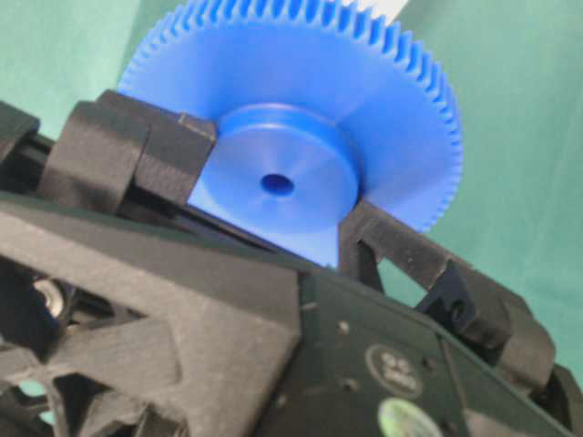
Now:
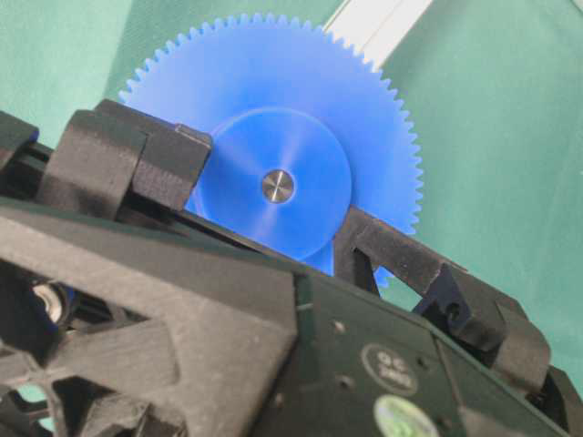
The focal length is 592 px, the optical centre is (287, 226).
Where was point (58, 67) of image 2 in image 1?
[43, 17]
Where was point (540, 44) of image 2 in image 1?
out of view
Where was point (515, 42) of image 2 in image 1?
out of view
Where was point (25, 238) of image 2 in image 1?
moved
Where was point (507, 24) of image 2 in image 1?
out of view
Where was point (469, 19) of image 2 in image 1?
out of view
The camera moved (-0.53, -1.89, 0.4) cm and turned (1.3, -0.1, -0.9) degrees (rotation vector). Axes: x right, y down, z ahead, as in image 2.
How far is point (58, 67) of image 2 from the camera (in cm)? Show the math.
In image 1: (43, 17)
Lens distortion: small
Corrected for the turn = (43, 17) rotated by (-1.3, 0.1, 0.9) degrees = (49, 28)
Shift in y = 28 - 67 = -39 px
Pixels from centre = 28 - 226 = -198 px
Depth = (focal length × move down - pixels from centre × move ahead) / shift = (592 × (-1.89) - (-198) × 0.4) / (-39) = (-1118.88 - (-79.2)) / (-39) = -1039.68 / (-39) = 26.7 cm
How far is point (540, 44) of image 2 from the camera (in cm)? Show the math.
In image 1: out of view, so can't triangulate
Estimated depth ≈ 26.9 cm
